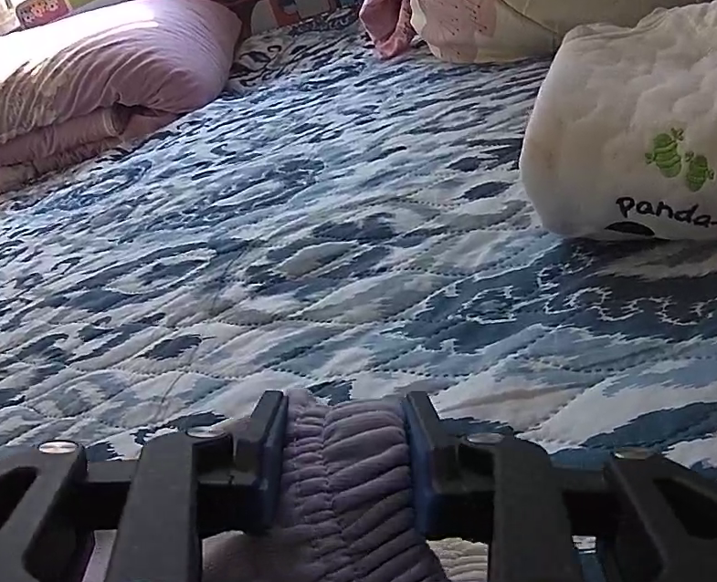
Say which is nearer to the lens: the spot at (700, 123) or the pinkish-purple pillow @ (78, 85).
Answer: the spot at (700, 123)
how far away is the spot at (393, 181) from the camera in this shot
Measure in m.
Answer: 0.499 metres
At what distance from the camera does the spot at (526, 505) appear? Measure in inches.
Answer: 3.1 inches
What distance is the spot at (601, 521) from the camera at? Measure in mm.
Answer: 87 millimetres
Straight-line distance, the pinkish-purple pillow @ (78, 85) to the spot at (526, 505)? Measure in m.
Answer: 1.261 metres
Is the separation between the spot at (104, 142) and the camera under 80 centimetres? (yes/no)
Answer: no
